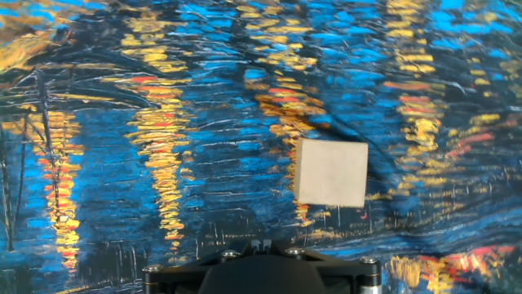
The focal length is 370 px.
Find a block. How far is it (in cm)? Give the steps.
Pixel: (330, 160)
Edge pixels: (328, 204), (333, 141)
Size in the image = √((333 − 328)² + (204 − 141)²) = 63 px
Physical size ≈ 5.7 cm
Distance from the camera = focal length × physical size / size in the image = 370 × 5.7 / 63 = 33.5 cm
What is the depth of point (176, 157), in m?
0.394
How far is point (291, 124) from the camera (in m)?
0.394
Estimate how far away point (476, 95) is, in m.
0.393
